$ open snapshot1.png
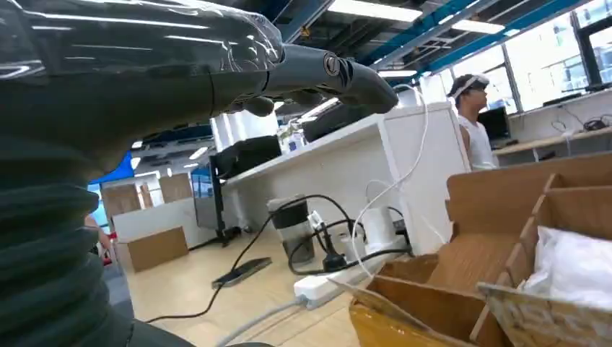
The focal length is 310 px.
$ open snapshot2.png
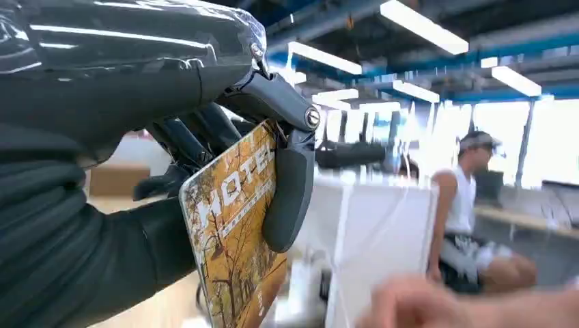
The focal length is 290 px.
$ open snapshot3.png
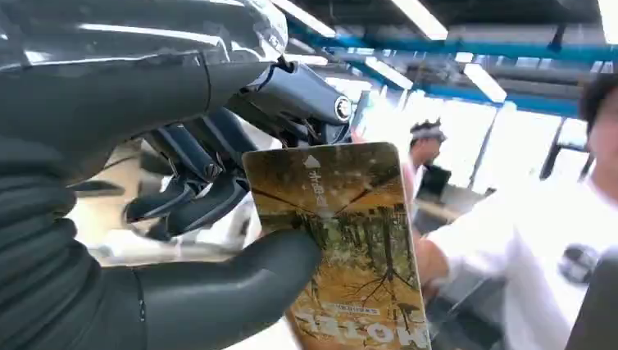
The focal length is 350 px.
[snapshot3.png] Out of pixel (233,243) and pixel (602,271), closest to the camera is pixel (602,271).
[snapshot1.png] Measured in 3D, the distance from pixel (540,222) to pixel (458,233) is 0.11 m.
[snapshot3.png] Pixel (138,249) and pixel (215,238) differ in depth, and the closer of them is pixel (138,249).
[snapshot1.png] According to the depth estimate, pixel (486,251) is 0.27 m from the camera.
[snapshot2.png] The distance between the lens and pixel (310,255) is 0.48 m.
